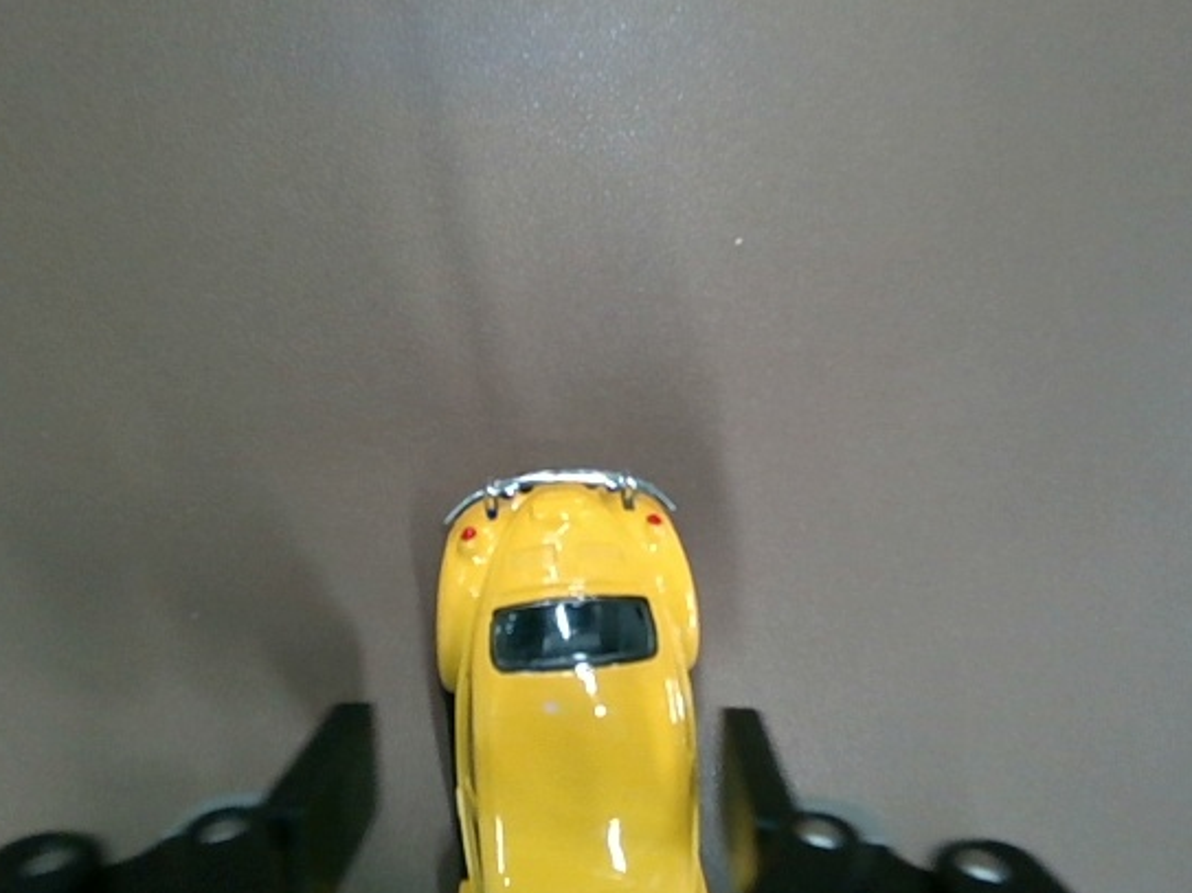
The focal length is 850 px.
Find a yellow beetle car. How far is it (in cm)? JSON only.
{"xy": [567, 593], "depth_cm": 13.9}
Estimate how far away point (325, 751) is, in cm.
13.6
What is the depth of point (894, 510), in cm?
17.0
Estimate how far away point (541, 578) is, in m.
0.140
